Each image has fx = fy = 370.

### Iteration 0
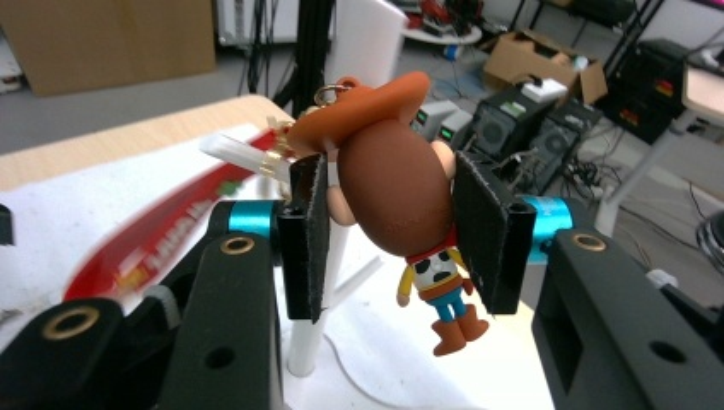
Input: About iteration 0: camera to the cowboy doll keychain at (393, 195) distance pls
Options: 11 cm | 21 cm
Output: 11 cm
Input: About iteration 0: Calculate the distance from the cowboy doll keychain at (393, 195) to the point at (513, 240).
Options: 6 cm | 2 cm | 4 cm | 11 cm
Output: 4 cm

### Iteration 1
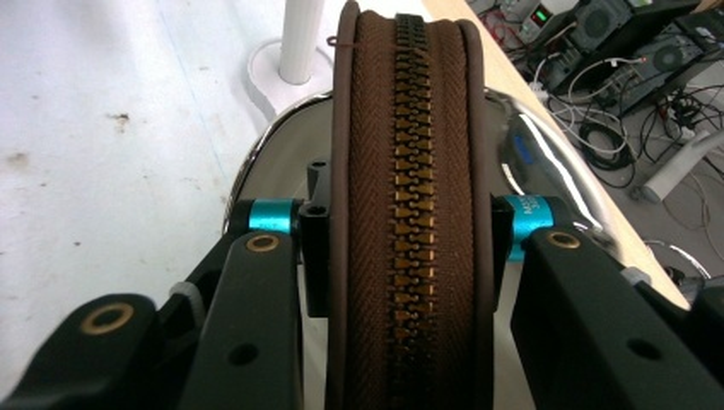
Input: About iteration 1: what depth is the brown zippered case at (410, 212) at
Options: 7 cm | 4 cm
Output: 7 cm
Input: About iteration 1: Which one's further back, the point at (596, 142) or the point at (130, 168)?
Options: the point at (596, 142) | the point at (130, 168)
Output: the point at (596, 142)
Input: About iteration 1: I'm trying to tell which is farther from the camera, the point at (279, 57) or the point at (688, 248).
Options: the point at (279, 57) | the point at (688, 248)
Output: the point at (688, 248)
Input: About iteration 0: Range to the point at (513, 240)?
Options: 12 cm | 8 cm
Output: 8 cm
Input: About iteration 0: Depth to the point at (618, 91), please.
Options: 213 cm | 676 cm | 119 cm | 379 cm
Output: 213 cm
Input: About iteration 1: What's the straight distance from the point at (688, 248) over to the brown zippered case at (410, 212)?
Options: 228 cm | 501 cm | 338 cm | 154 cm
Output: 154 cm
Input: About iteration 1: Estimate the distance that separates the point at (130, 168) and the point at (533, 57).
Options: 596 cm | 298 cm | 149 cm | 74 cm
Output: 149 cm
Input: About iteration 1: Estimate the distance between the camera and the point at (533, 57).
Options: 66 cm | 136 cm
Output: 136 cm
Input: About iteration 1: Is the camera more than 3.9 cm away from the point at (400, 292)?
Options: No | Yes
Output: Yes
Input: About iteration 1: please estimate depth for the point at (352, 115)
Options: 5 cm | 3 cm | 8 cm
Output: 8 cm
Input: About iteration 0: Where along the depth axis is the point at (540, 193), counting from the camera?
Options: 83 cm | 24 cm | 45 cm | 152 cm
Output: 152 cm
